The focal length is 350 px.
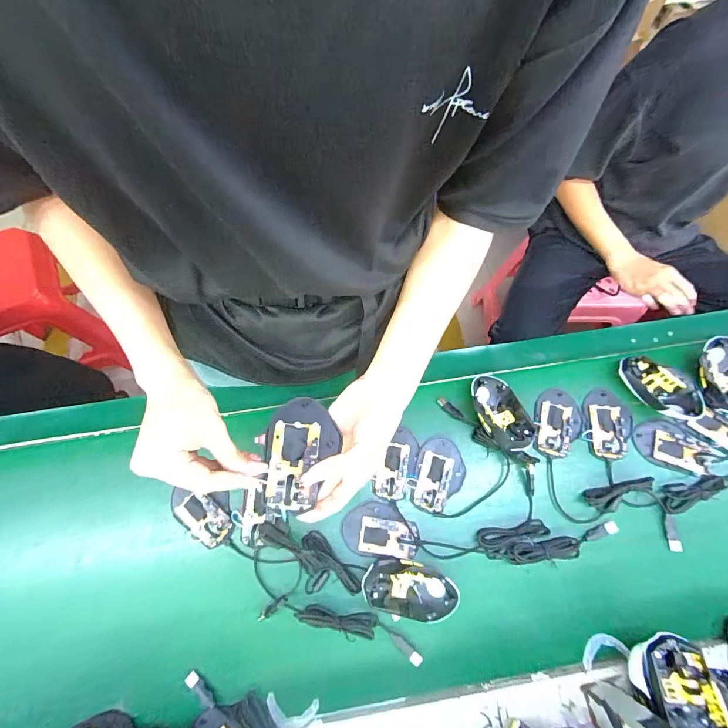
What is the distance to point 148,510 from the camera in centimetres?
51.6

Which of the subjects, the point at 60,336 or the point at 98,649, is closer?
the point at 98,649

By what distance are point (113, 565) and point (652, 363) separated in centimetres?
87.3

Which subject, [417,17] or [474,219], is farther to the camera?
[474,219]

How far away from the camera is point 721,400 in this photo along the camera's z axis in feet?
1.78

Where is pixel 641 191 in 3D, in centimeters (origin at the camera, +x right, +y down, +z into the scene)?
(57.8, -35.8, 72.6)

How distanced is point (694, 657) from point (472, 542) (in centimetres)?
25.0

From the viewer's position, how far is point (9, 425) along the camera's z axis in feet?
1.84

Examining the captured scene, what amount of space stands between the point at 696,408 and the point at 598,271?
1.502 feet

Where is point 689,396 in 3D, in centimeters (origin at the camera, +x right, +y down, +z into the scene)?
(49.8, 5.0, 53.4)

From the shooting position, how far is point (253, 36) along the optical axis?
14.9 cm

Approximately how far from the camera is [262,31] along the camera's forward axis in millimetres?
148

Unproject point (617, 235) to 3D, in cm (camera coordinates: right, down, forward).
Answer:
(52.3, -26.6, 72.1)

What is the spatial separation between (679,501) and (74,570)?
86.4 cm

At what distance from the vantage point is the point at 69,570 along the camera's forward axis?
1.605 feet

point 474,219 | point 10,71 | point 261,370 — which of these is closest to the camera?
point 10,71

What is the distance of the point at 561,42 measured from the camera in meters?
0.17

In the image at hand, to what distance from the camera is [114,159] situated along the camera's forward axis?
0.665ft

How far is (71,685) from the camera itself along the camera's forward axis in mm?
442

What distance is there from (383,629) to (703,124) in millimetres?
949

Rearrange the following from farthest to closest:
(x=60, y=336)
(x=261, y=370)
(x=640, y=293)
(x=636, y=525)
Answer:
1. (x=60, y=336)
2. (x=640, y=293)
3. (x=636, y=525)
4. (x=261, y=370)

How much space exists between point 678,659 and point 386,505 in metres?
0.37

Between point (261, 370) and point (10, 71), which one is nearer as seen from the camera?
point (10, 71)
